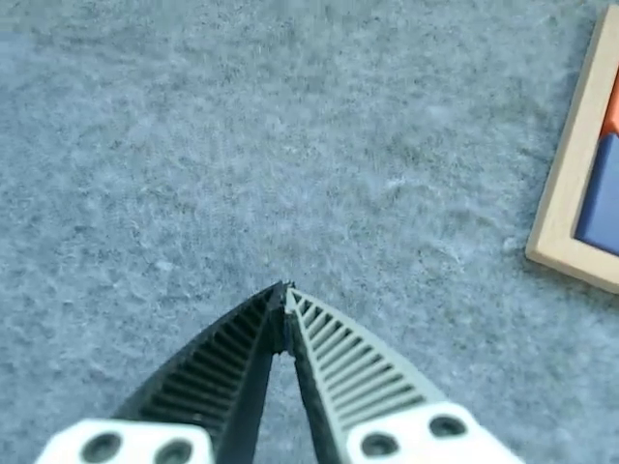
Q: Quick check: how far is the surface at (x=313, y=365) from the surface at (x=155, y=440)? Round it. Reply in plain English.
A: The 3D distance between the surface at (x=313, y=365) and the surface at (x=155, y=440) comes to 4 cm.
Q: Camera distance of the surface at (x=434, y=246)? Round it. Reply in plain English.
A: The distance from the camera to the surface at (x=434, y=246) is 16 cm.
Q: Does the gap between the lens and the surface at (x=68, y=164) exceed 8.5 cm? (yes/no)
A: Yes.
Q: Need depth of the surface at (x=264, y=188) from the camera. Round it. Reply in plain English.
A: From where the picture was taken, the surface at (x=264, y=188) is about 17 cm away.
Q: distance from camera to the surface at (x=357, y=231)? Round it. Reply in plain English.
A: The depth at the surface at (x=357, y=231) is 16 cm.
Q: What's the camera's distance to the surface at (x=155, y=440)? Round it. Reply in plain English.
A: From where the picture was taken, the surface at (x=155, y=440) is about 7 cm away.
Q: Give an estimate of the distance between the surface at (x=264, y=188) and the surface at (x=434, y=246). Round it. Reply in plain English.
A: The distance separating the surface at (x=264, y=188) and the surface at (x=434, y=246) is roughly 7 cm.
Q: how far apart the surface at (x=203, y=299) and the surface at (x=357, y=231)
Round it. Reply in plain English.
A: The actual distance between the surface at (x=203, y=299) and the surface at (x=357, y=231) is close to 6 cm.
